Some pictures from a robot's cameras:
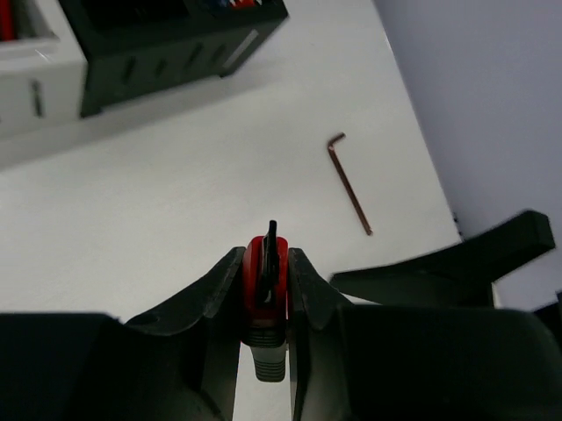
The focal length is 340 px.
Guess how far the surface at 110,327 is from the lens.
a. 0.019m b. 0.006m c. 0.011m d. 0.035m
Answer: d
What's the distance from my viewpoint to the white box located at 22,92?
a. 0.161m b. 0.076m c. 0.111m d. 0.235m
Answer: d
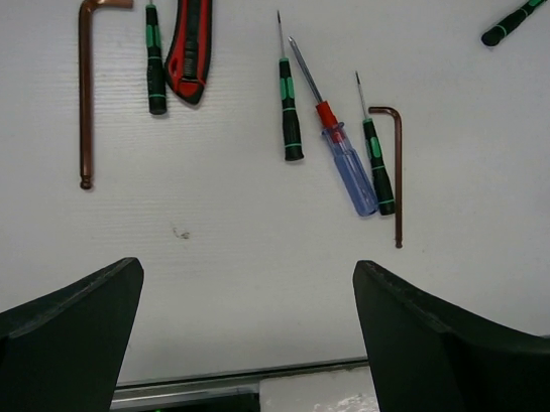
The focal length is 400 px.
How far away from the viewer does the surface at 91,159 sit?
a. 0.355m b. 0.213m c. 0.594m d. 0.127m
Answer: a
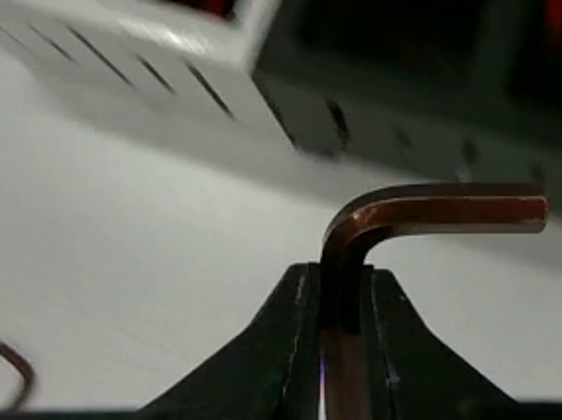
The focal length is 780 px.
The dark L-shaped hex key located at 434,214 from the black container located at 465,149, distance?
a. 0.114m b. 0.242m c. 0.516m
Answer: b
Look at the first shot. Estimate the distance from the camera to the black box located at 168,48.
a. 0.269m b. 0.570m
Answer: a
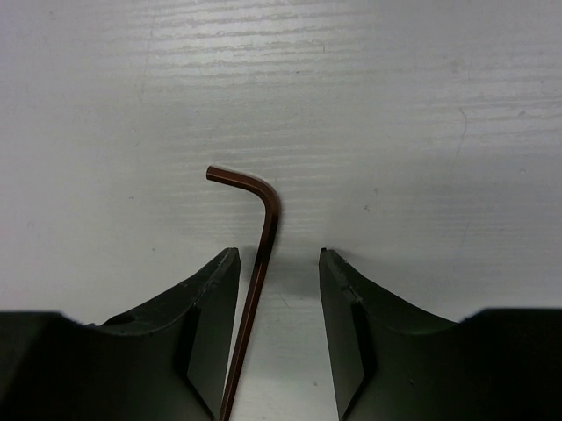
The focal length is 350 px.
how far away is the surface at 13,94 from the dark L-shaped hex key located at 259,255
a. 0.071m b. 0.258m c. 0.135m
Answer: c
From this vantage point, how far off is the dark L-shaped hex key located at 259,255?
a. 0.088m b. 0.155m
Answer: b
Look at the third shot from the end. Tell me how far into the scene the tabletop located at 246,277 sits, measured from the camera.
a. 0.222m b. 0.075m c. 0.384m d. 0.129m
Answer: c
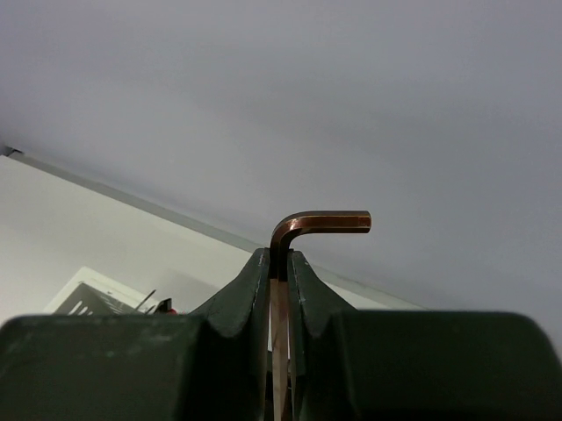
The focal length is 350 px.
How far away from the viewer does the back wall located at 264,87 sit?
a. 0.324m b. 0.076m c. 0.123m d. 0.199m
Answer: a
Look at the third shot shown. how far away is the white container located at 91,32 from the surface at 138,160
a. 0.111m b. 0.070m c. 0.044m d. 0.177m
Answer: a
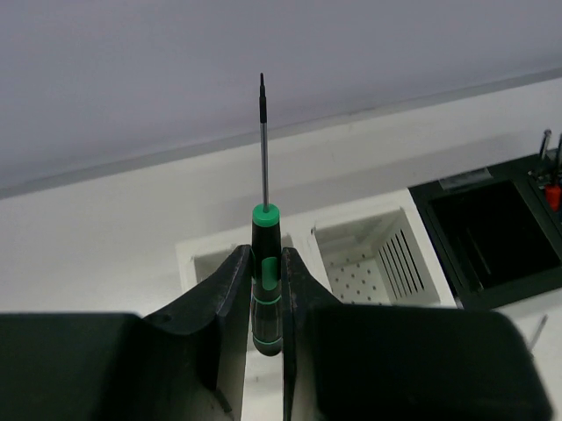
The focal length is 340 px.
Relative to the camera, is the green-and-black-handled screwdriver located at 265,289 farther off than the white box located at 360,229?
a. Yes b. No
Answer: b
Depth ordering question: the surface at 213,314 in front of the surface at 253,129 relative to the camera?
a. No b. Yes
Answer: b
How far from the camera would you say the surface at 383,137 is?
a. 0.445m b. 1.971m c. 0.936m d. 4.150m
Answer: a
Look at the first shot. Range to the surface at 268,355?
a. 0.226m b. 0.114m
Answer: b
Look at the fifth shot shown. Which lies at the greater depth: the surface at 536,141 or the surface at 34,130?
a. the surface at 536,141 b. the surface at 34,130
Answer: b
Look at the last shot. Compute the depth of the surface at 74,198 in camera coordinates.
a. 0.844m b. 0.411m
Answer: b
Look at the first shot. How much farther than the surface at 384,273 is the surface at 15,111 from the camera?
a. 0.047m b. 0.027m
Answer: a
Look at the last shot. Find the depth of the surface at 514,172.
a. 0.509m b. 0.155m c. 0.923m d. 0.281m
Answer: d
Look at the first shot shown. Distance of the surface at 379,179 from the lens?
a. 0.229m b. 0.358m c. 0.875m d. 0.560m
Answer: d
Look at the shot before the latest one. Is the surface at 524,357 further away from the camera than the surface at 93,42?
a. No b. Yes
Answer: a
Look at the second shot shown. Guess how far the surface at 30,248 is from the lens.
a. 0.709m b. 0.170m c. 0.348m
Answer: c
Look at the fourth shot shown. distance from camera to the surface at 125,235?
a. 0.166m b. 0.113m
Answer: a
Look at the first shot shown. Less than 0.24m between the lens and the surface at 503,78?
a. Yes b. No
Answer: b
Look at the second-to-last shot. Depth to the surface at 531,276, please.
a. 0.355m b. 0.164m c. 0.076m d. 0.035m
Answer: a
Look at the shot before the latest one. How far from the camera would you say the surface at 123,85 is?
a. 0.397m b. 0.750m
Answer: a
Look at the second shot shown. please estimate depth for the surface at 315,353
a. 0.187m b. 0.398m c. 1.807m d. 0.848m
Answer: b
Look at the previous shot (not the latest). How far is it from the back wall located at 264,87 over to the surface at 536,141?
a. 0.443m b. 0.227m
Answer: b
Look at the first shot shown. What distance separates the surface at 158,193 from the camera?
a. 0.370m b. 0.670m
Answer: a
